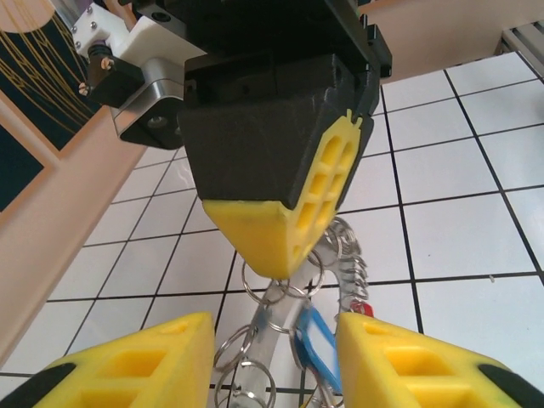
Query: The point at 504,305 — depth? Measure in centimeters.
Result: approximately 27.2 cm
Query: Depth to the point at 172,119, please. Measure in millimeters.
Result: approximately 170 mm
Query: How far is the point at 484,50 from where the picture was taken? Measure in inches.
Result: approximately 23.2 in
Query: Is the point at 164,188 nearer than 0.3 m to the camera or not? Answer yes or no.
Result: no
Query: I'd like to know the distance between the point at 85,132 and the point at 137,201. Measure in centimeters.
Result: approximately 18.8 cm
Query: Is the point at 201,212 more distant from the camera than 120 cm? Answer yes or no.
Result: no
